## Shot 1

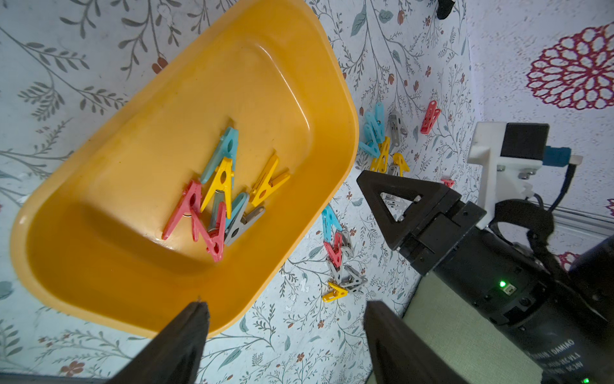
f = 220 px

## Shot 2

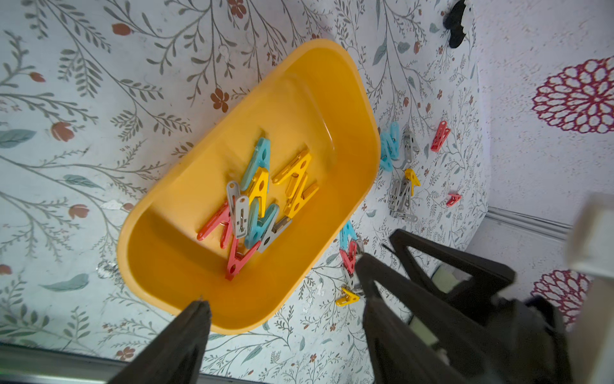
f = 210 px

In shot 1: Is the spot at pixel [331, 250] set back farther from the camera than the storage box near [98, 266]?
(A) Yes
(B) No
A
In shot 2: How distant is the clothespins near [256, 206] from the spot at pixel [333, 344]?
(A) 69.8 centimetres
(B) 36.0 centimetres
B
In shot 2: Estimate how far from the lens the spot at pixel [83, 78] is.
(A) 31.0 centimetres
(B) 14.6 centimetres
B
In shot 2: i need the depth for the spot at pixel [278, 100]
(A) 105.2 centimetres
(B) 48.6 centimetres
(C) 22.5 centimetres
C
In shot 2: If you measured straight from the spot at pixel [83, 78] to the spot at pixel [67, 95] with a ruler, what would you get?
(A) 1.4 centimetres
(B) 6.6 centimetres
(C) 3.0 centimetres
A
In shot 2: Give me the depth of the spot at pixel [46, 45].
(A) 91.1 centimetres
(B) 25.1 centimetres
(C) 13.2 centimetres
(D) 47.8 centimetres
C
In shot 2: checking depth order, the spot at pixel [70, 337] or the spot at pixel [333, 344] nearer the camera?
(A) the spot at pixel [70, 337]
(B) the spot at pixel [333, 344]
A
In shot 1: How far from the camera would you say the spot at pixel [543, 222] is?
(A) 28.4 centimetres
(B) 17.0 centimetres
B
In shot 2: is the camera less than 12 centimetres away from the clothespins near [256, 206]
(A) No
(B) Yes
A
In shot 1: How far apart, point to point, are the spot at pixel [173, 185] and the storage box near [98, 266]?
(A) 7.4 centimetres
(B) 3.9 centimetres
A
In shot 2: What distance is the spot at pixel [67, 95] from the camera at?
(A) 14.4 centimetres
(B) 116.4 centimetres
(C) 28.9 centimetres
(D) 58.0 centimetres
A
